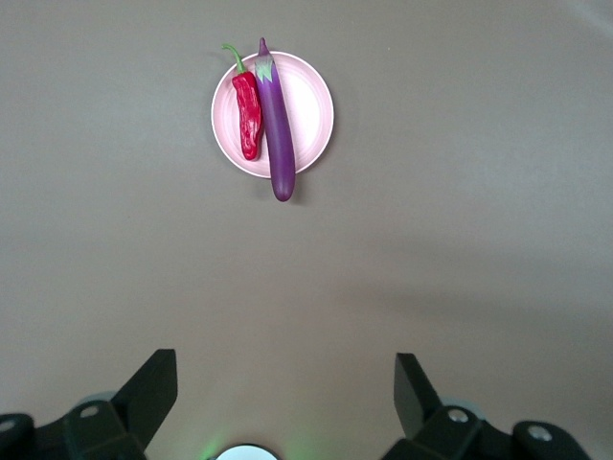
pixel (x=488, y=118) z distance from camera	62 centimetres
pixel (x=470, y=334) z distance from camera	67 centimetres
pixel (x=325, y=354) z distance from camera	68 centimetres
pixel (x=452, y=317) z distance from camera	67 centimetres
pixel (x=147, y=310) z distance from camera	68 centimetres
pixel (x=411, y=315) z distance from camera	67 centimetres
